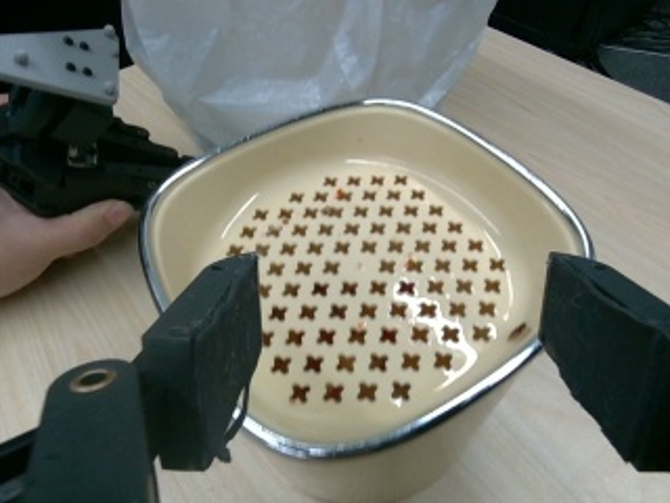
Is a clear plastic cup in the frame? No.
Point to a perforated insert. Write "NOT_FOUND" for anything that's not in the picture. 380,283
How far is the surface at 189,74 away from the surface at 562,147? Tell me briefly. Estimated: 0.310 meters.
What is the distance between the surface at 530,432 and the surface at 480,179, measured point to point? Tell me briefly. About 0.141 meters apart.
